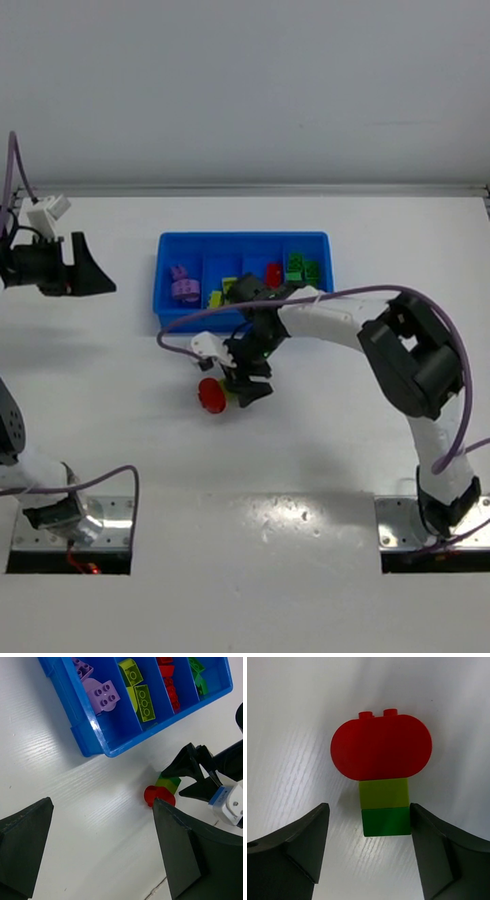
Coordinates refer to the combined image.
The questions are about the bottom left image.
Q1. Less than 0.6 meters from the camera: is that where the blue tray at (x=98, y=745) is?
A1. yes

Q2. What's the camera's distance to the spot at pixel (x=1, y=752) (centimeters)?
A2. 26.3 centimeters or so.

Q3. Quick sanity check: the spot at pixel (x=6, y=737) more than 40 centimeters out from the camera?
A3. no

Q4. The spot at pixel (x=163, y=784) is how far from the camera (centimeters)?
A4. Maybe 40.4 centimeters.

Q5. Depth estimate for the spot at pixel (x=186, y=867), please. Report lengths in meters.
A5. 0.089 meters, roughly.

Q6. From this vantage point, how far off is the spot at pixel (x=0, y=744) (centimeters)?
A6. 26.2 centimeters.

